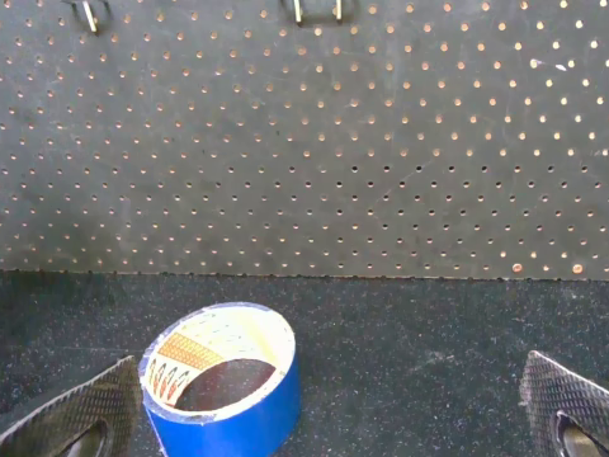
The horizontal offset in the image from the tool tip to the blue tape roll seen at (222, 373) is 8 cm left.
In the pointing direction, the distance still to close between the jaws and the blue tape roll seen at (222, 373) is 14 cm.
